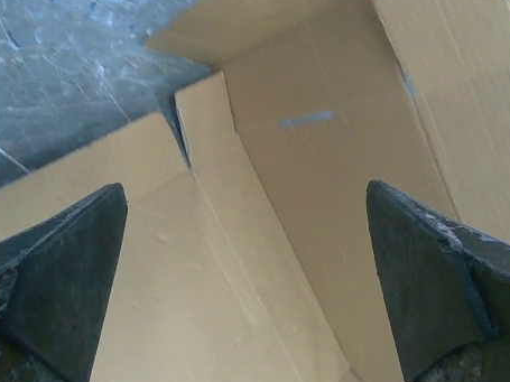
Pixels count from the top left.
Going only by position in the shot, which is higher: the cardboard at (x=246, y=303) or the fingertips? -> The fingertips
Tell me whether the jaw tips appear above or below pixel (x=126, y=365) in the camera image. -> Above
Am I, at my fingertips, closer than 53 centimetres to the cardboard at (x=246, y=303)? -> Yes
